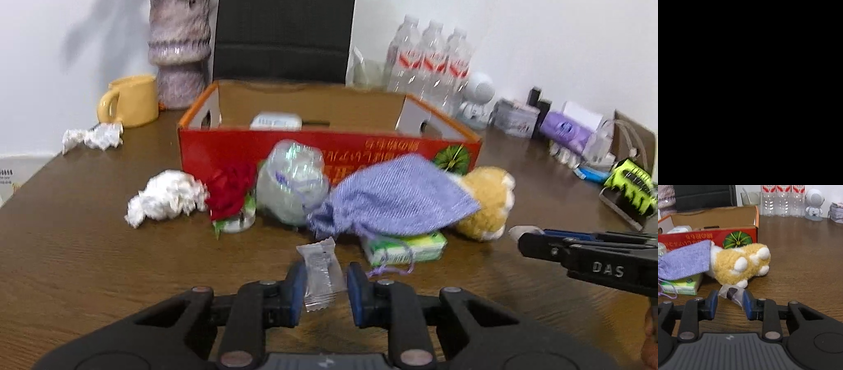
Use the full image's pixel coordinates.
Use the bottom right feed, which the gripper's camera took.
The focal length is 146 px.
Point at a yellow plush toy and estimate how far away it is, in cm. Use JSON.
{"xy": [742, 263], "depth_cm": 20.4}
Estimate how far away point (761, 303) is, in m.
0.10
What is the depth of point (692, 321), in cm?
6.7
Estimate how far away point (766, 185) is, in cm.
52.9
